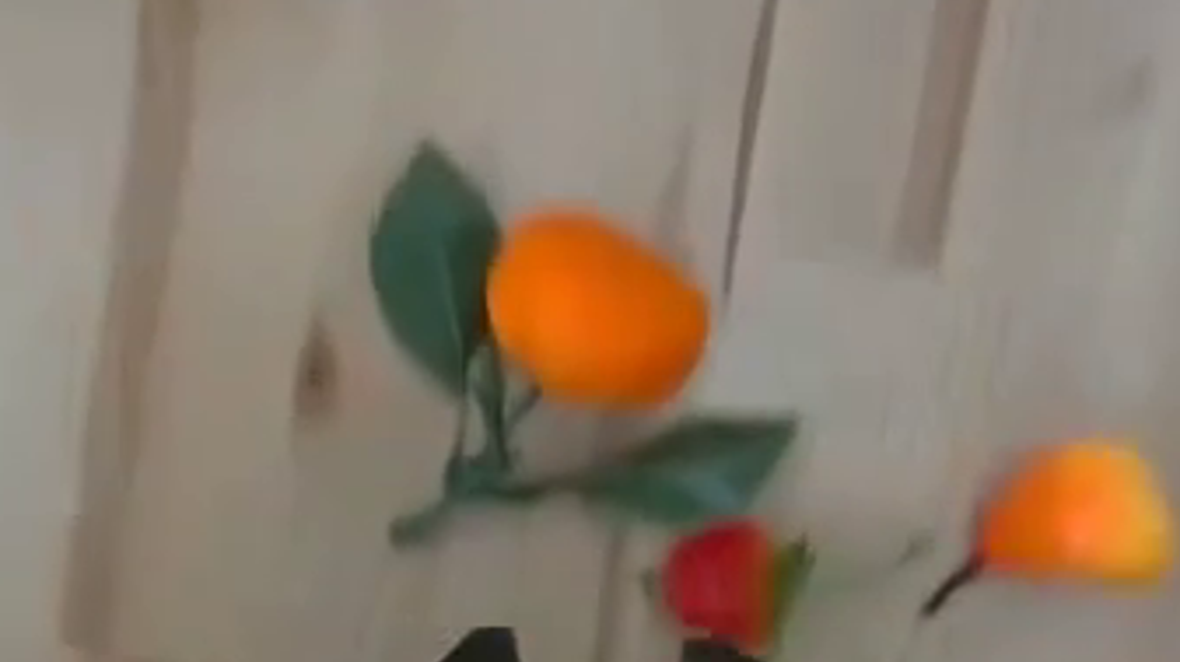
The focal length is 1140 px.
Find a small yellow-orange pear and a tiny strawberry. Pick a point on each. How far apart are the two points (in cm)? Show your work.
Small yellow-orange pear: at (1076, 516), depth ≈ 21.8 cm
Tiny strawberry: at (726, 576), depth ≈ 23.3 cm
Gap in the image plane ≈ 6.6 cm
Depth gap = 23.3 − 21.8 = 1.5 cm
Straight-line distance = √(gap in the image plane² + depth gap²) = √(6.6² + 1.5²) = 6.8 cm
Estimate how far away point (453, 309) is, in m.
0.232
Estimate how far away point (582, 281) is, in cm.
20.5
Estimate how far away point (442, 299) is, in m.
0.232
